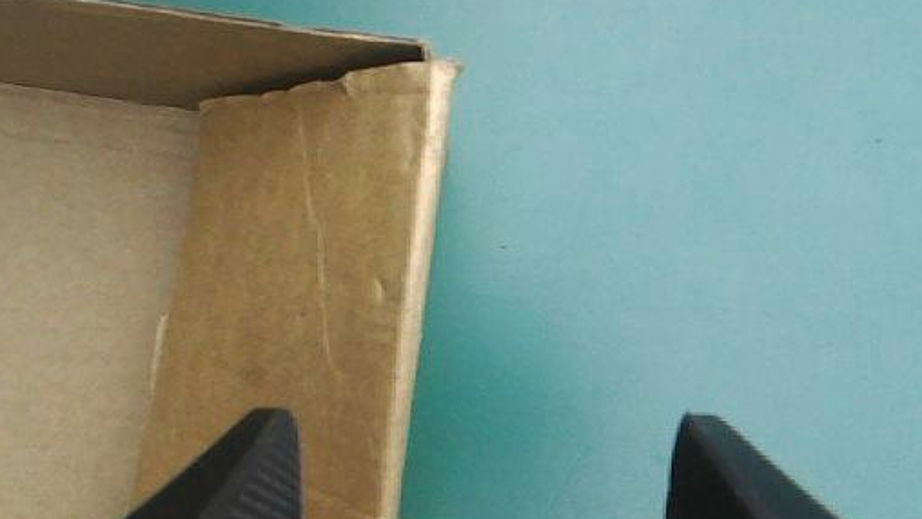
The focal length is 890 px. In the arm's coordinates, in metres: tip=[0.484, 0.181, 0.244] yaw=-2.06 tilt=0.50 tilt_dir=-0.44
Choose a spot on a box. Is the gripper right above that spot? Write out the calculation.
Box: pixel (167, 209)
Going straight down, the gripper lands at: (485, 411)
Error right in the image ≈ -0.095 m
Error up in the image ≈ 0.058 m
Image right, in the arm's axes = (cos(yaw), sin(yaw)) = (cos(-2.06), sin(-2.06)) = (-0.470, -0.883)
Image up, in the arm's axes = (-sin(yaw), cos(yaw)) = (0.883, -0.470)
Move = error right × image right + error up × image up = -0.095 × (-0.470, -0.883) + 0.058 × (0.883, -0.470) = (0.096, 0.057) m
Goal = tip + move = (0.484, 0.181) + (0.096, 0.057) = (0.580, 0.238) m
Distance to move = √(0.096² + 0.057²) = 0.112 m
Lined up (within 0.02 m)? 0.112 ≥ 0.02, so no
